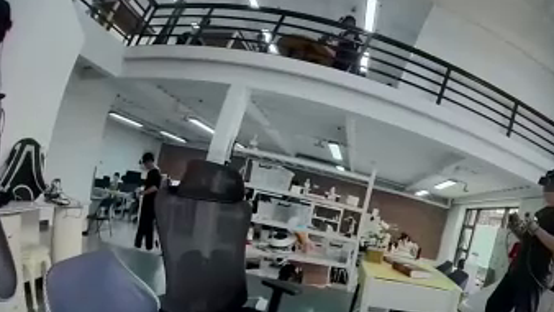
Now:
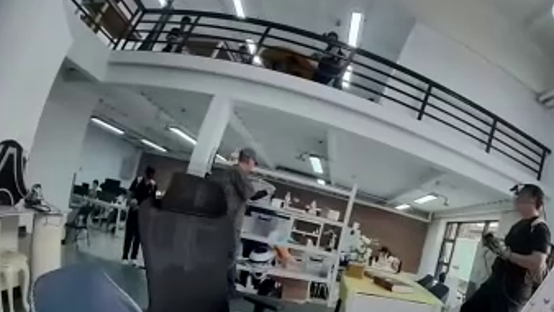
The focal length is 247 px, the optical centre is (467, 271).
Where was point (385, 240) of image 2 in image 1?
[405, 226]
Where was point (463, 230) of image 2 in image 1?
[482, 217]
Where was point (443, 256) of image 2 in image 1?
[462, 243]
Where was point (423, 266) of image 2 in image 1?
[442, 253]
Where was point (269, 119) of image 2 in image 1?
[287, 106]
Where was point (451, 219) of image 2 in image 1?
[471, 205]
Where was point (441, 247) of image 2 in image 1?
[461, 233]
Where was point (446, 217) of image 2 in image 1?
[466, 203]
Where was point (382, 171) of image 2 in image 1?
[402, 157]
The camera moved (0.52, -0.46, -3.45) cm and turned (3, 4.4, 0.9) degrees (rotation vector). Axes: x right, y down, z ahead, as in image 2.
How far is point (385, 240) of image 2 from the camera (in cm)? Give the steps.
Match in image 1: (405, 226)
Lens distortion: small
With the camera's turn undone = (405, 226) rotated by (-3, -4.4, -0.9) degrees = (384, 240)
Disparity in x = 384 - 385 = -1 px, too small to triangulate
Depth ≈ 695.0 cm
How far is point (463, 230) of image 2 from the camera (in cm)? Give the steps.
Match in image 1: (482, 217)
Lens distortion: small
With the camera's turn undone = (482, 217) rotated by (-3, -4.4, -0.9) degrees = (462, 230)
Disparity in x = 462 - 463 = -1 px, too small to triangulate
Depth ≈ 654.2 cm
